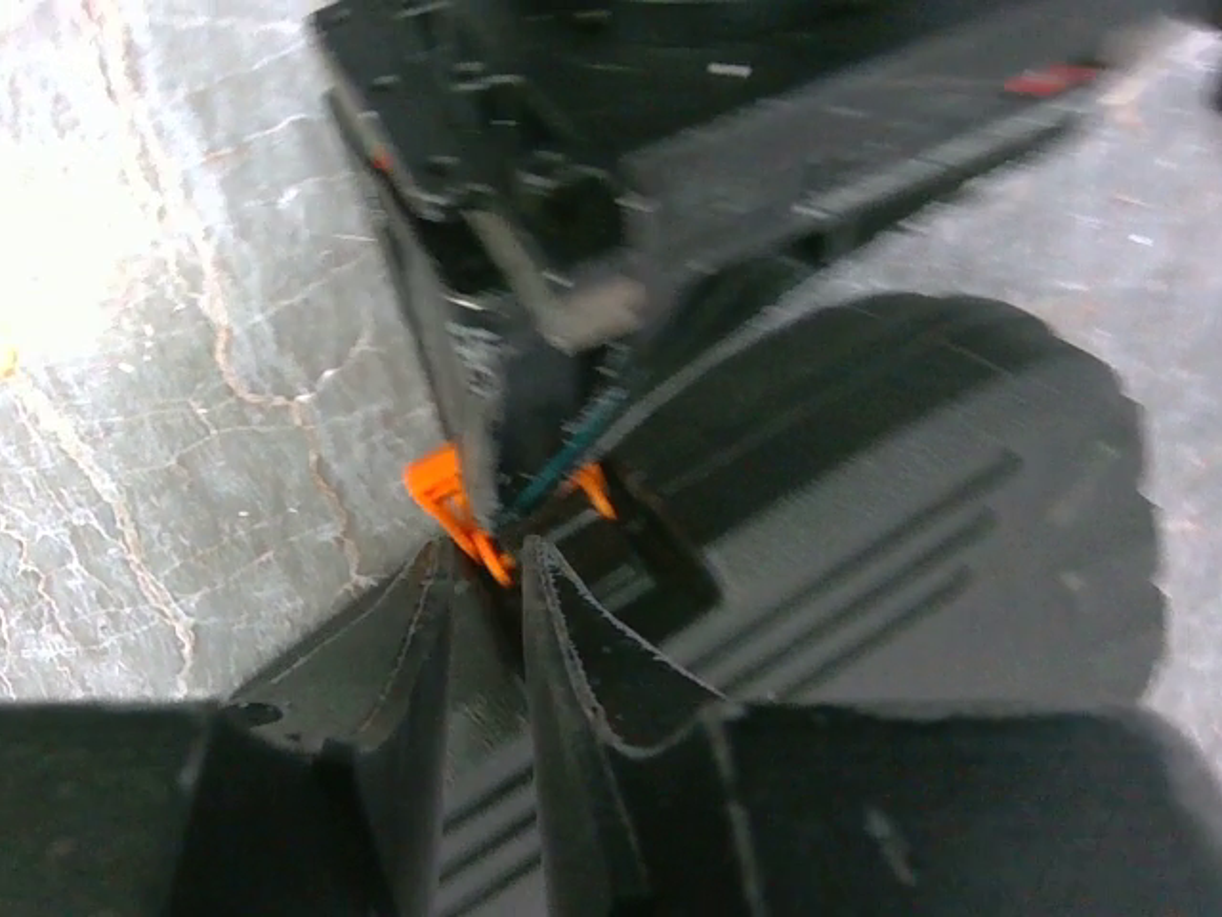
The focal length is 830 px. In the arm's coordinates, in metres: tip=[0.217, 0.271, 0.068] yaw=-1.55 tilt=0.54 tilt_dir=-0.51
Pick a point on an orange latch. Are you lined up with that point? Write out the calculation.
Orange latch: pixel (436, 486)
Going straight down, the gripper lands at: (474, 528)
Gap right in the picture ~ 0.001 m
Gap up in the picture ~ -0.007 m (measured in the arm's xy plane; from this camera angle, the point appears above the landing spot)
Picture right, in the arm's axes = (cos(yaw), sin(yaw)) = (cos(-1.55), sin(-1.55)) = (0.021, -1.000)
Picture up, in the arm's axes = (-sin(yaw), cos(yaw)) = (1.000, 0.021)
Move = gap right * picture right + gap up * picture up = 0.001 * (0.021, -1.000) + (-0.007) * (1.000, 0.021) = (-0.007, -0.001) m
Goal = tip + move = (0.217, 0.271) + (-0.007, -0.001) = (0.210, 0.270) m
Length of the move = sqrt((-0.007)**2 + (-0.001)**2) = 0.007 m
Lined up (within 0.02 m)? 0.007 < 0.02, so yes
